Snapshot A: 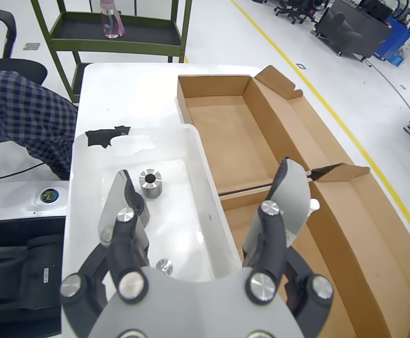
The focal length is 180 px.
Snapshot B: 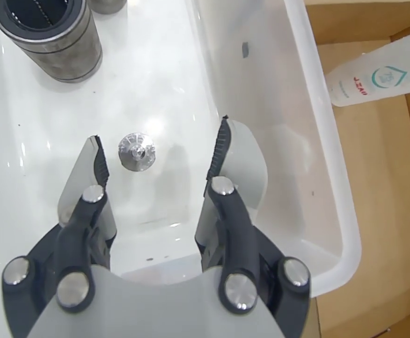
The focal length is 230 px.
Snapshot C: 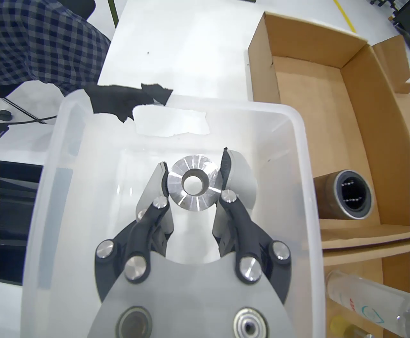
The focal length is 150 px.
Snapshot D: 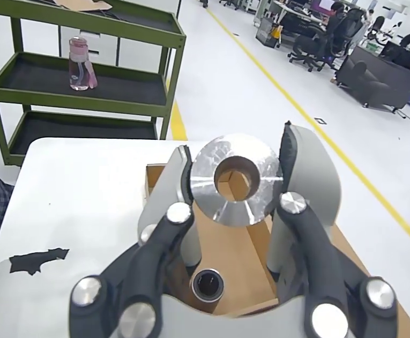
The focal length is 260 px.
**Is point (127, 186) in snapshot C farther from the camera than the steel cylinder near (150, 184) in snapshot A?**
No

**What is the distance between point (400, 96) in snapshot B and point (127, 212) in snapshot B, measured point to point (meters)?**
~0.308 metres

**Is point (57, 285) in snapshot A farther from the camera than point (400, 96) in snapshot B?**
Yes

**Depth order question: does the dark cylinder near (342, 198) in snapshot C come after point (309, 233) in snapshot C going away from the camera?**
Yes

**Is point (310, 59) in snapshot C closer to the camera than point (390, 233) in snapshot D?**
Yes

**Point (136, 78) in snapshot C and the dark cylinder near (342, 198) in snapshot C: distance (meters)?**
~0.311 metres

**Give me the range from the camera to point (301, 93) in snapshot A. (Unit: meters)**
~0.587 metres

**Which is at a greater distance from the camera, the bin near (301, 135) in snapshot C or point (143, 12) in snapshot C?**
Point (143, 12) in snapshot C

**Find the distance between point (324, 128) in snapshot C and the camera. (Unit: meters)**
~0.245 metres

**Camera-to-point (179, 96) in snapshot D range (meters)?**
~2.076 metres

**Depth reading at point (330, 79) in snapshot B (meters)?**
~0.208 metres

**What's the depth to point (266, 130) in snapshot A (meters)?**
~0.454 metres

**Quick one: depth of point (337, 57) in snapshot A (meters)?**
~2.389 metres

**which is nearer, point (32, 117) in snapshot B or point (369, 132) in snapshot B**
Point (32, 117) in snapshot B

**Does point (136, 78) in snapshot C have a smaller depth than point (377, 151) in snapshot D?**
Yes

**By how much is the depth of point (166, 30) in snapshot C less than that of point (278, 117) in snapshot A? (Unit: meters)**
0.140 metres

